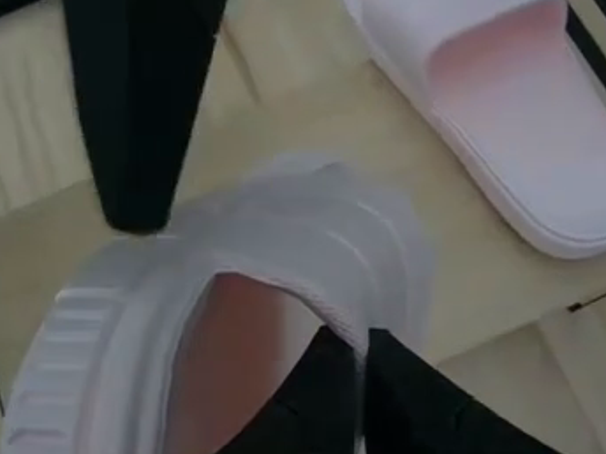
Question: Which one is more in the foreground, the point at x=169, y=92 or the point at x=226, y=153? Tell me briefly.
Answer: the point at x=169, y=92

Question: Compute the depth of the point at x=254, y=57 in camera coordinates. Tell me briefly.
Answer: The camera is 22.3 in from the point at x=254, y=57.

Question: Estimate the true distance between the point at x=476, y=384 and the point at x=23, y=273. Tell me briefly.
Answer: Estimated: 13.5 in.

Question: Is the point at x=23, y=273 nearer to the camera than the point at x=476, y=384, or the other way round? Tell me briefly.
Answer: The point at x=23, y=273 is nearer.

Question: So how far away from us is the point at x=50, y=291 in this picture? Tell me briefly.
Answer: The point at x=50, y=291 sits about 13.9 in away.

Question: More than 30 in between the camera and the point at x=601, y=213? Write 1 for yes and 0 for no.
Answer: 0

